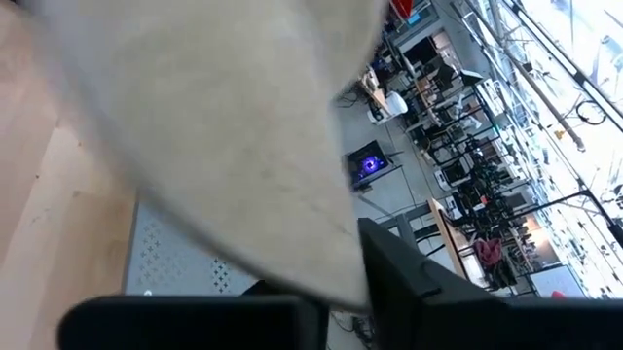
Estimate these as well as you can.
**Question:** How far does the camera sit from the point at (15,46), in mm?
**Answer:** Approx. 488 mm.

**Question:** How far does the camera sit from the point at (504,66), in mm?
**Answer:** Approx. 4387 mm.

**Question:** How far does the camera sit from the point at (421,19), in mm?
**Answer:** Approx. 4960 mm.

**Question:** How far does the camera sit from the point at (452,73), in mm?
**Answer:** Approx. 4632 mm.

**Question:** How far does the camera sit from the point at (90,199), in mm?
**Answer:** Approx. 476 mm.

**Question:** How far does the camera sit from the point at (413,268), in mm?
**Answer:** Approx. 68 mm.

